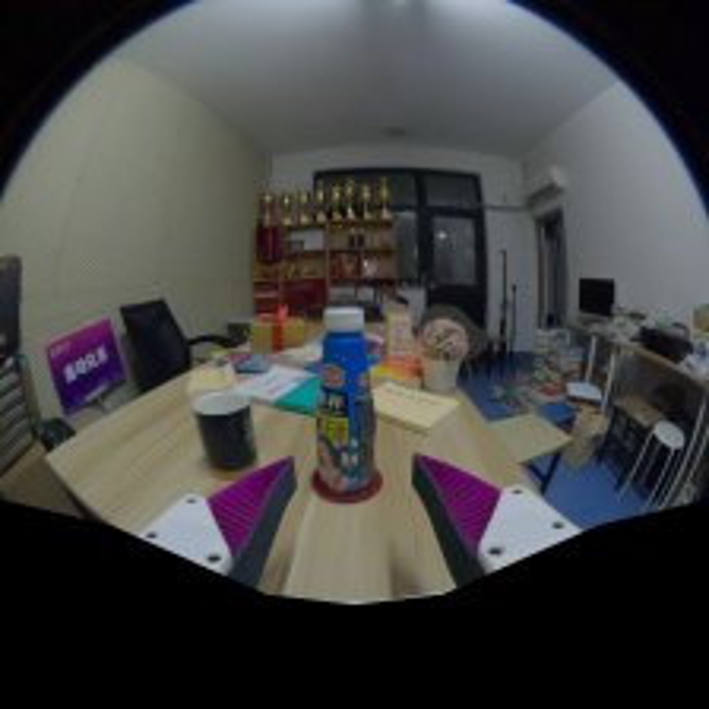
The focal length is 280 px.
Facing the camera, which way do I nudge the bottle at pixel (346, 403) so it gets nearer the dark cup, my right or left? right
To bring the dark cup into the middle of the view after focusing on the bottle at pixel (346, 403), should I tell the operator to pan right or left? left
